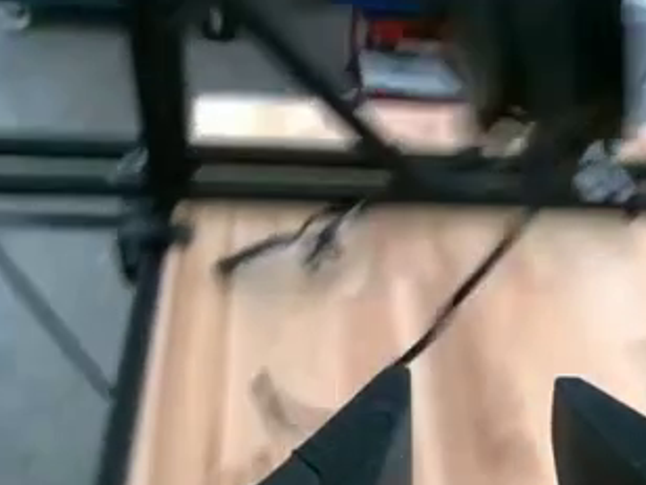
Query: From the camera's point of view, which is nearer: the spot at (617, 462) or the spot at (84, 152)?
Result: spot at (617, 462)
Query: Which is the far one, the spot at (502, 429) or the spot at (500, 223)?
Result: spot at (500, 223)
Query: Could you estimate how far the spot at (644, 410) is from the camera? Answer in mm. No need to be exact.
Result: 483
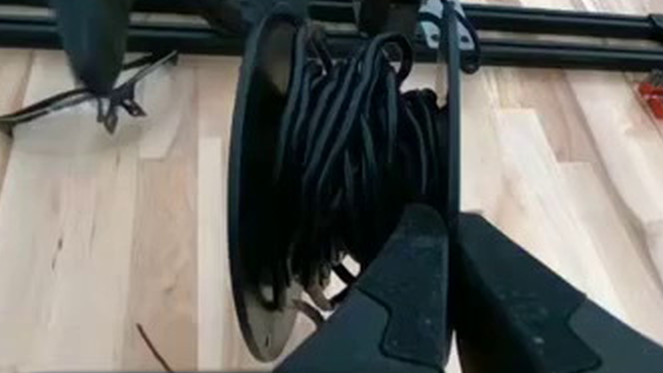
Query: From the camera's point of view, which is nearer: the spot at (353, 135) or the spot at (441, 299)?
Result: spot at (441, 299)
Query: Which is the far one, the spot at (209, 317) or the spot at (287, 319)?
Result: spot at (209, 317)
Query: Could you estimate how far the spot at (551, 149) is from the camera? Answer in mm. No need to be exact.
Result: 575
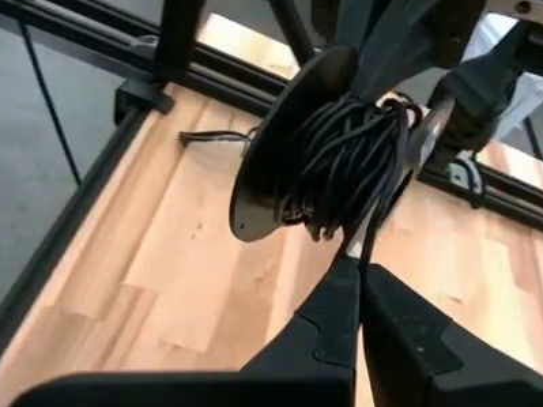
Query: From the camera's point of view, which is nearer: the spot at (7, 78) or the spot at (377, 327)?
Result: spot at (377, 327)
Query: Which is the far one, the spot at (393, 164) or the spot at (320, 327)?
Result: spot at (393, 164)
Query: Could you estimate how far the spot at (143, 110) is from the camera? Answer in mm. No need to be exact.
Result: 513
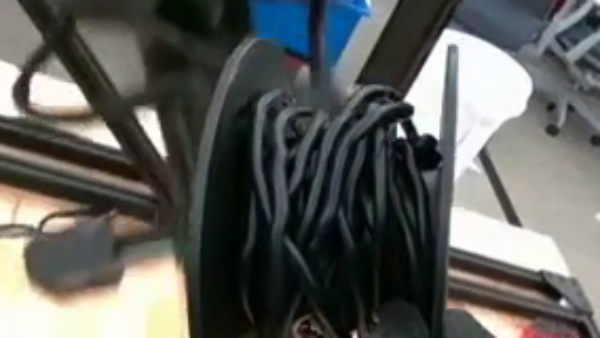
Query: From the camera's point of view, which is nearer: the spot at (121, 20) or the spot at (125, 284)?
Result: spot at (121, 20)
Query: Which is the far one, the spot at (404, 235) or the spot at (30, 117)?
Result: spot at (30, 117)
Query: Could you estimate how far the spot at (415, 60) is from the camera? Answer in mm. No need to be exact.
Result: 580
